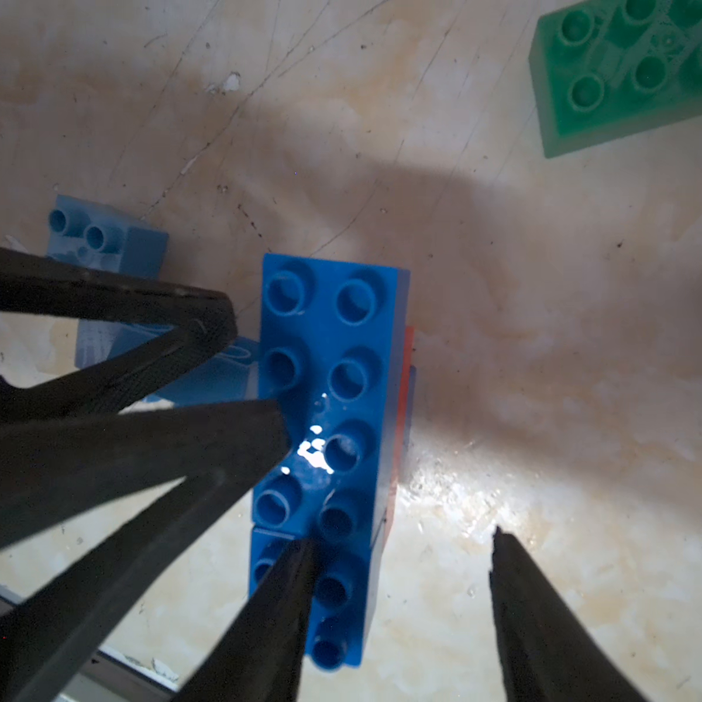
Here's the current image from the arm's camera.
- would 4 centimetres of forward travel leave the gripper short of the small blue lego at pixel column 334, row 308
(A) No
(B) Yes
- A
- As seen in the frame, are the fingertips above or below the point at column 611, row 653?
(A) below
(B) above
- B
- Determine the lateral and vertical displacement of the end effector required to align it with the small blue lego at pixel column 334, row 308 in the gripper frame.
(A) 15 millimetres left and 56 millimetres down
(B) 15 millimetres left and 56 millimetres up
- B
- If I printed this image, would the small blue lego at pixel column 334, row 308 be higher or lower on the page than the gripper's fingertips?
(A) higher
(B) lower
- A
